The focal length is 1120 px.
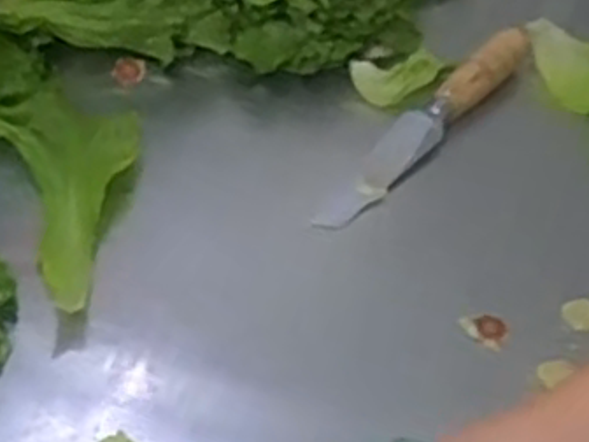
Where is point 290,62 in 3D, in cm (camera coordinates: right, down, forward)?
(-0.3, -10.7, 74.9)

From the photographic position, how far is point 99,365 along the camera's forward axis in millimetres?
592

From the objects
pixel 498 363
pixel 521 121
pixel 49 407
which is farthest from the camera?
pixel 521 121

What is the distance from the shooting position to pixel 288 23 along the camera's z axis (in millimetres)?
740

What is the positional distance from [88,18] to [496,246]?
0.30 meters

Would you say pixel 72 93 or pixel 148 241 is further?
pixel 72 93

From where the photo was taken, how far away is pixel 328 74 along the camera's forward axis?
0.75m

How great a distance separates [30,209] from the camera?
2.175ft

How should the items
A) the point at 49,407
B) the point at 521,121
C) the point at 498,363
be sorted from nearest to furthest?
the point at 49,407, the point at 498,363, the point at 521,121

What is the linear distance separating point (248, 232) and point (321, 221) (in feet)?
0.15

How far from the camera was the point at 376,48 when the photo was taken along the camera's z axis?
783mm

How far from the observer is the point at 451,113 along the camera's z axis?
72.2 centimetres

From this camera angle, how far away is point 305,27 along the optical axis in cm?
74.1

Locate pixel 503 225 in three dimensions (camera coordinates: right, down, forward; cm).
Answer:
(12.5, 0.2, 67.6)

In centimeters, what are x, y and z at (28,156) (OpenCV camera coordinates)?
(-16.0, -3.9, 66.7)

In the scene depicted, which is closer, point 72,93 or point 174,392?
point 174,392

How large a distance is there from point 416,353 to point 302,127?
0.577 feet

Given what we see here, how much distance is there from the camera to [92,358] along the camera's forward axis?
59.9cm

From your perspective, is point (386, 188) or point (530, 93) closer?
point (386, 188)

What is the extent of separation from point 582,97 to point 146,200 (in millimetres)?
304

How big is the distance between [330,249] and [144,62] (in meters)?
0.20

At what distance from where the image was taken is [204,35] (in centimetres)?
76.2

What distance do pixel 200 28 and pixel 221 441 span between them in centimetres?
31.5
